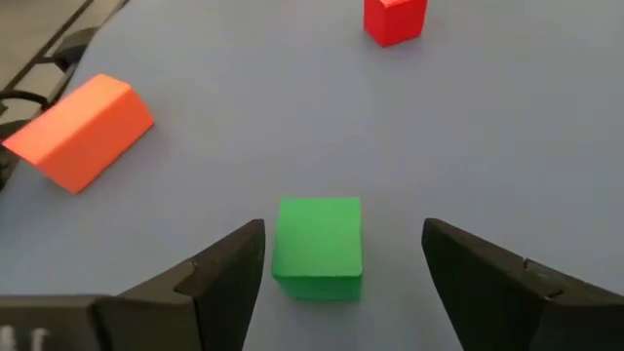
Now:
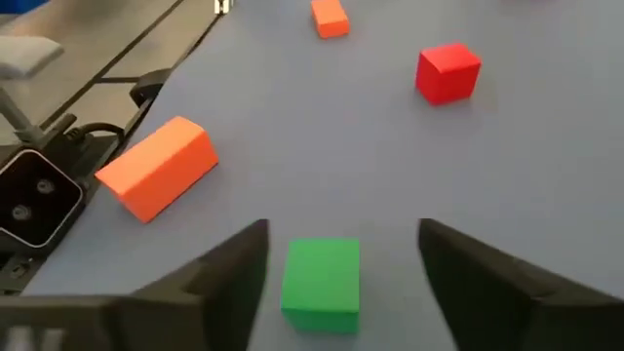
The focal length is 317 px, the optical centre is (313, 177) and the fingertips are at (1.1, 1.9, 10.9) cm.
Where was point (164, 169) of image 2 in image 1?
[86, 133]
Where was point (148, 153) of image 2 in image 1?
[65, 117]
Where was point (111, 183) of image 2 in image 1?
[23, 152]
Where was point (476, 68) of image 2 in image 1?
[423, 2]
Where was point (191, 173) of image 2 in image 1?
[122, 136]
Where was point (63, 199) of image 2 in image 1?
out of view
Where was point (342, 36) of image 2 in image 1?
out of view
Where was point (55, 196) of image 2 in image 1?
out of view
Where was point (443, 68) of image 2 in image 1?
[388, 2]
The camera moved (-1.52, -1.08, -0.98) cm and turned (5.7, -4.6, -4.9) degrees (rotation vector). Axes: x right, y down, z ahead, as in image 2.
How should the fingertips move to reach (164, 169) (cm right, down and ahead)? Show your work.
In image 1: (86, 133)
Lens distortion: small
With the camera's turn undone = (86, 133) rotated by (-5.7, 4.6, 4.9) degrees = (128, 149)
Parallax in x = 128 - 164 = -36 px
Pixels from centre = 128 - 313 = -185 px
Depth = (focal length * move right - pixels from centre * move ahead) / parallax = (317 * (-1.52) - (-185) * (-0.98)) / (-36) = (-481.84 - 181.3) / (-36) = -663.14 / (-36) = 18.4 cm
Right of the camera = (x - centre x) * depth / focal length = (164 - 313) * 18.4 / 317 = -8.6 cm
Down from the camera = (y - centre y) * depth / focal length = (169 - 177) * 18.4 / 317 = -0.5 cm
From the fingertips = (right, down, depth) - fingertips = (-8.6, -0.5, 18.4) - (1.1, 1.9, 10.9) = (-9.7, -2.4, 7.5) cm
Between the fingers? no
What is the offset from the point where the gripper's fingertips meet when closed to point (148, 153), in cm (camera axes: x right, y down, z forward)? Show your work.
In image 1: (65, 117)
Lens distortion: small
With the camera's turn undone = (65, 117) rotated by (-5.7, 4.6, 4.9) degrees = (111, 133)
Parallax in x = 111 - 148 = -37 px
Pixels from centre = 111 - 313 = -202 px
Depth = (focal length * move right - pixels from centre * move ahead) / parallax = (317 * (-1.52) - (-202) * (-0.98)) / (-37) = (-481.84 - 197.96) / (-37) = -679.8 / (-37) = 18.4 cm
Right of the camera = (x - centre x) * depth / focal length = (148 - 313) * 18.4 / 317 = -9.6 cm
Down from the camera = (y - centre y) * depth / focal length = (153 - 177) * 18.4 / 317 = -1.4 cm
From the fingertips = (right, down, depth) - fingertips = (-9.6, -1.4, 18.4) - (1.1, 1.9, 10.9) = (-10.7, -3.3, 7.5) cm
Between the fingers? no
